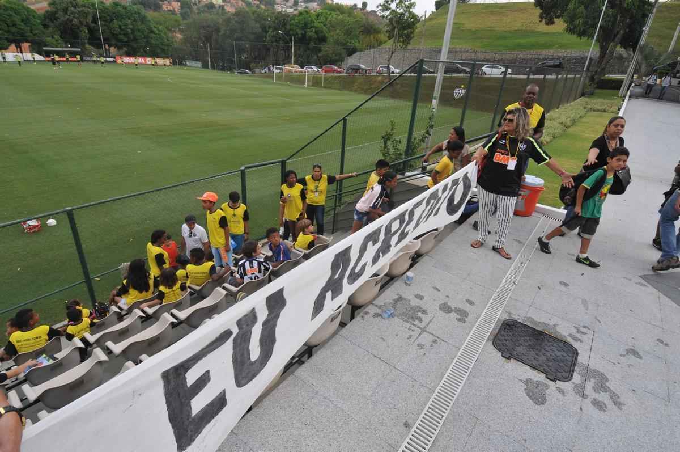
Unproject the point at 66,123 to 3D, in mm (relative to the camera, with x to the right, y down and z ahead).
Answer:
(-12479, -4672, 16750)

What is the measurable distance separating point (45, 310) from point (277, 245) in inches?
143

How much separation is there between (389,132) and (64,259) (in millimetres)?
6893

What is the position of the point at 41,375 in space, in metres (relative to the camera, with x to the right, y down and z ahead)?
(-2.48, 1.24, 3.06)

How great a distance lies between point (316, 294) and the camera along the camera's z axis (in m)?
2.77

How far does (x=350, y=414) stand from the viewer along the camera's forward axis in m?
2.74

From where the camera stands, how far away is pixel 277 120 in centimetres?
2095

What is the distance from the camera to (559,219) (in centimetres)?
648

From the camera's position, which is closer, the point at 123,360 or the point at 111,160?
the point at 123,360

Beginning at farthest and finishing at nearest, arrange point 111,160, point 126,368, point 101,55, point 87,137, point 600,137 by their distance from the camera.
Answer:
point 101,55 > point 87,137 > point 111,160 > point 600,137 > point 126,368

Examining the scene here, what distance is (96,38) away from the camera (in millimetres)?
70750

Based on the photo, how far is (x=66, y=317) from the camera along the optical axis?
5.29 metres

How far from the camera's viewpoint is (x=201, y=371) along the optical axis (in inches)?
75.5

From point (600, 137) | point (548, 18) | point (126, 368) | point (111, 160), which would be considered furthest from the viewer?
point (548, 18)

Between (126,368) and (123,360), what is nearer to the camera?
(126,368)

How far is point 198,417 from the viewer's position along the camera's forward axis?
202 cm

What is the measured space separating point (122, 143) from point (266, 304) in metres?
15.0

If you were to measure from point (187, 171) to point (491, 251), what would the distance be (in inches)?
390

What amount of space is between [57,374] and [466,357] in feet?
11.8

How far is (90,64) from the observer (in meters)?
50.7

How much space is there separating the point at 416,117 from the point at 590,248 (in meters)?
4.94

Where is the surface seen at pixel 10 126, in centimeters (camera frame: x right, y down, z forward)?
(-1387, -418, 1548)

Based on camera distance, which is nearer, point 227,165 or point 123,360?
point 123,360
